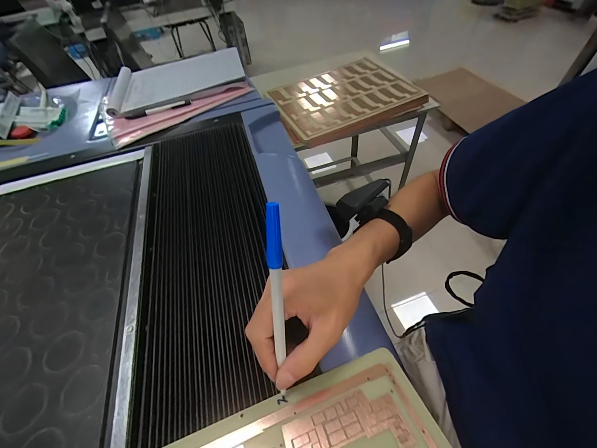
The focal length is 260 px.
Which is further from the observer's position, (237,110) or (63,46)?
(63,46)

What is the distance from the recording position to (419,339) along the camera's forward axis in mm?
439

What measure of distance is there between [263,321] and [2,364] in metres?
0.300

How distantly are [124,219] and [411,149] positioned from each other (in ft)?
3.239

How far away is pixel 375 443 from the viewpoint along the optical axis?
0.654 feet

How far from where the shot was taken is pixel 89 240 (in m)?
0.368

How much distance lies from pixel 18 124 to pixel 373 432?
0.908 m

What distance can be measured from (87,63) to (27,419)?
2606mm

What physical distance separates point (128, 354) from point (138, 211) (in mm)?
205

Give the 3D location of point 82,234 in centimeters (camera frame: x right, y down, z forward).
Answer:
(-31.3, 1.5, 37.6)

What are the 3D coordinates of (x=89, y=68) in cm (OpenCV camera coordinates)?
(-162.3, -120.7, 202.1)

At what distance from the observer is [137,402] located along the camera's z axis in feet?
0.798

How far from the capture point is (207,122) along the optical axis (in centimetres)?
50.8

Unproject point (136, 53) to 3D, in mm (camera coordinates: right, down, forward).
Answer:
(-1062, -1115, 1704)

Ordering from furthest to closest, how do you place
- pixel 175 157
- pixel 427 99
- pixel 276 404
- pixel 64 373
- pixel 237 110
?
1. pixel 427 99
2. pixel 237 110
3. pixel 175 157
4. pixel 64 373
5. pixel 276 404

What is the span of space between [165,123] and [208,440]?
53.9 cm

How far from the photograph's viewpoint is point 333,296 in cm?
22.6

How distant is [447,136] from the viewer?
195.5 cm

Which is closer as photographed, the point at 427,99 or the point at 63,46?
the point at 427,99

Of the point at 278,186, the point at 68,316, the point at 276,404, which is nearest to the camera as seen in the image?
the point at 276,404

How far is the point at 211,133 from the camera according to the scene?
0.497 m

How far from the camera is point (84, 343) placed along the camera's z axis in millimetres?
281

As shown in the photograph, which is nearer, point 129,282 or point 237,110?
point 129,282
